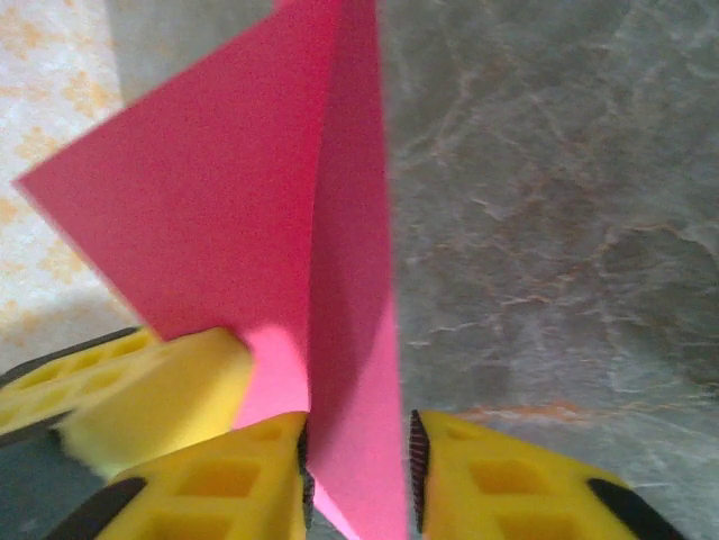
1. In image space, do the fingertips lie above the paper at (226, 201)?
No.
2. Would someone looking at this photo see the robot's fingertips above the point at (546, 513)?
Yes.
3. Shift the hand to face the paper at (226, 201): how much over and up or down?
3 cm left and 4 cm up should do it.
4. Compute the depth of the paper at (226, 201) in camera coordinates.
Somewhere near 10 cm.
